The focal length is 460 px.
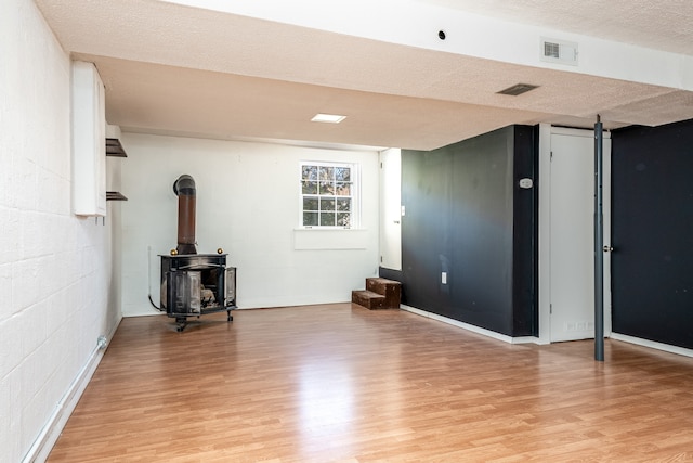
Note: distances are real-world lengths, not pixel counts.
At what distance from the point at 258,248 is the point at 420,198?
2484mm

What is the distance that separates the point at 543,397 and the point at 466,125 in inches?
104

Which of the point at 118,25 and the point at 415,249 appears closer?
the point at 118,25

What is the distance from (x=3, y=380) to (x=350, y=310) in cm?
505

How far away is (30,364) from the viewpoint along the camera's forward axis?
201 cm

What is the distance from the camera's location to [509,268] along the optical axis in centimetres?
461

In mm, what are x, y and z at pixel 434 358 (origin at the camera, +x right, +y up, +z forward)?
(782, -1123, 4055)

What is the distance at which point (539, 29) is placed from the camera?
2.66 m

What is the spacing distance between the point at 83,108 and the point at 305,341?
9.54 feet

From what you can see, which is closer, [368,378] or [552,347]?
[368,378]

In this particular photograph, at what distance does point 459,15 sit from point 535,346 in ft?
10.8

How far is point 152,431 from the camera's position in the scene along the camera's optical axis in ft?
8.34

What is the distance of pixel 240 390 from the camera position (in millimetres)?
3197

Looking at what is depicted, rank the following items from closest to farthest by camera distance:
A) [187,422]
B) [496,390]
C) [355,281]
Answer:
1. [187,422]
2. [496,390]
3. [355,281]

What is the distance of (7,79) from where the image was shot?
1701 mm

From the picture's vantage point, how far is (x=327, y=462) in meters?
2.20

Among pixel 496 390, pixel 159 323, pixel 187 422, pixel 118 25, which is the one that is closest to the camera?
pixel 118 25

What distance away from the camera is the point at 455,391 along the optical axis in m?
3.18

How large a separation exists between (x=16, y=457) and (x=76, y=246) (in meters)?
1.35

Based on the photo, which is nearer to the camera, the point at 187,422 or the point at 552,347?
the point at 187,422

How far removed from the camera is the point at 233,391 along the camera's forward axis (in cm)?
317

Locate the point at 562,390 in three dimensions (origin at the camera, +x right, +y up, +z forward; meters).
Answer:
(1.52, -1.12, 3.21)

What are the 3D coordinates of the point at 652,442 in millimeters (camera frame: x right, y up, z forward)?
(1600, -1104, 2393)
